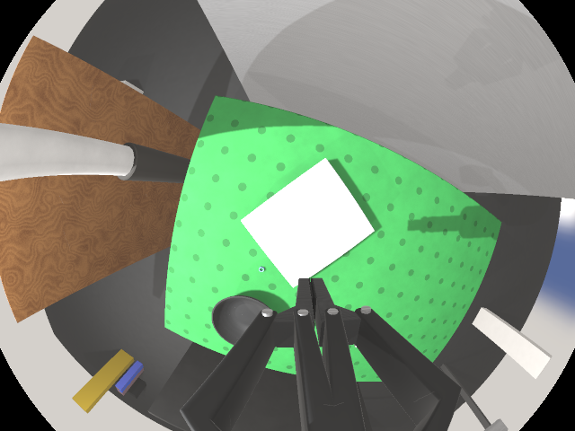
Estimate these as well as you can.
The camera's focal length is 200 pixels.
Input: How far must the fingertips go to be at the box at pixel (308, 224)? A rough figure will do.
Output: about 8 in
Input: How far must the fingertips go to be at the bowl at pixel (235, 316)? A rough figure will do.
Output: about 13 in
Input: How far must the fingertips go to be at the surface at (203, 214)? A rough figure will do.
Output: about 12 in
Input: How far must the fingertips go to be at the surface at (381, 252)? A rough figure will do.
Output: about 12 in
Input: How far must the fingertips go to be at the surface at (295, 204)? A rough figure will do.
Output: about 8 in
